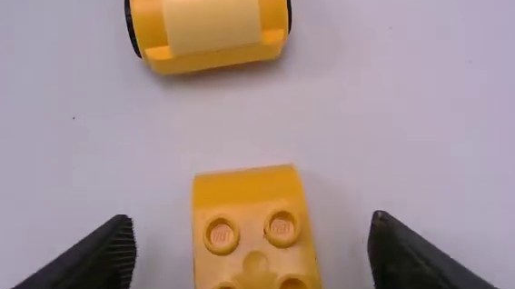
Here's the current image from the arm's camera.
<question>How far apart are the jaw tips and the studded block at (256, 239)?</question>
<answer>around 0.5 cm</answer>
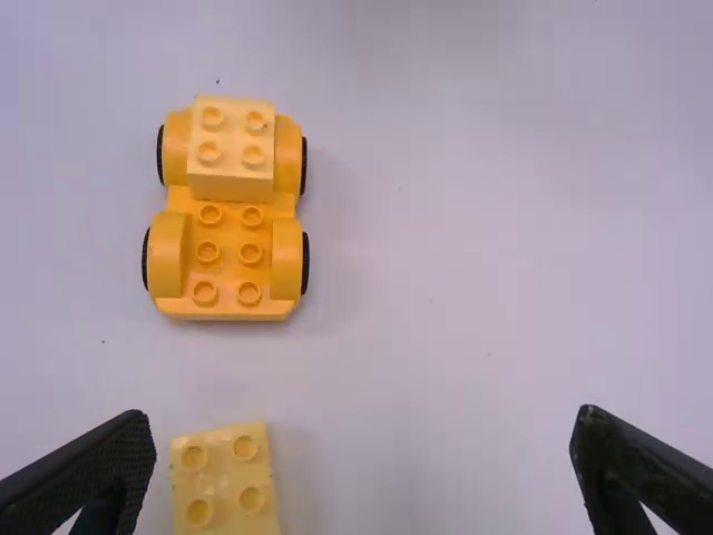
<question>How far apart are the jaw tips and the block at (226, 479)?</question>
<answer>around 7.2 cm</answer>
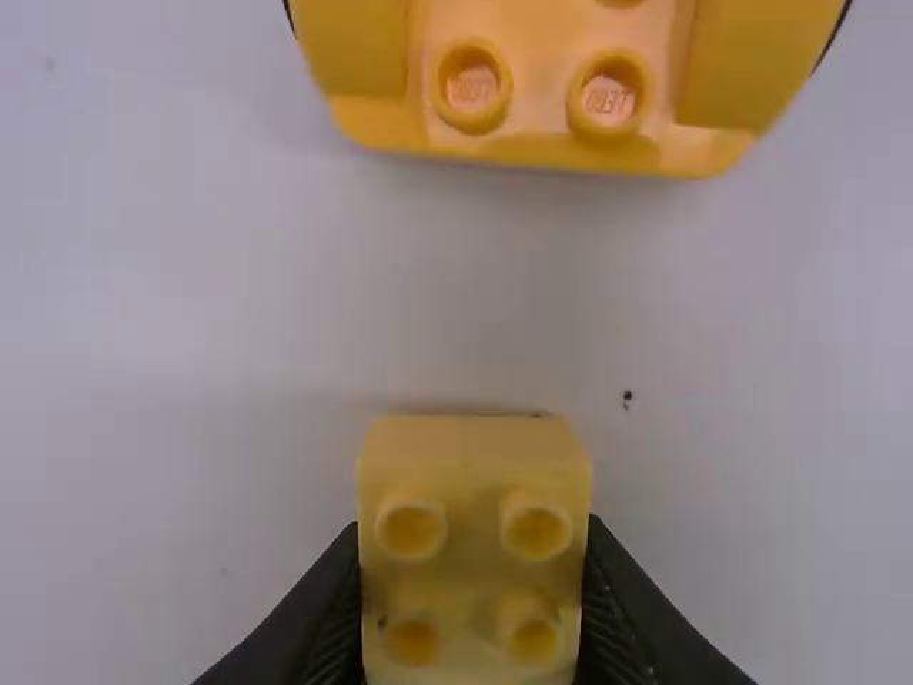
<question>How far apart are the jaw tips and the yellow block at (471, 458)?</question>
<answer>around 2.8 cm</answer>
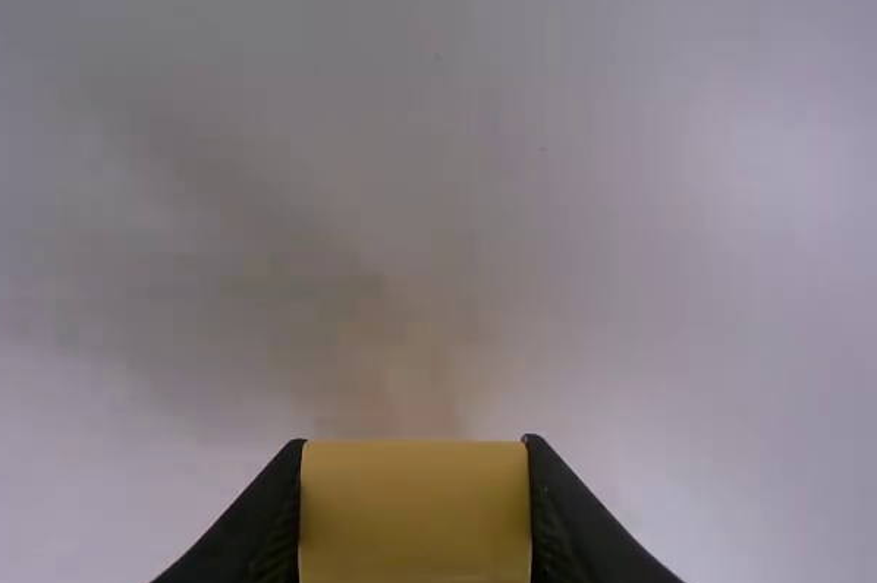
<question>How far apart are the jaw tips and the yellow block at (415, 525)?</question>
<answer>around 1.5 cm</answer>
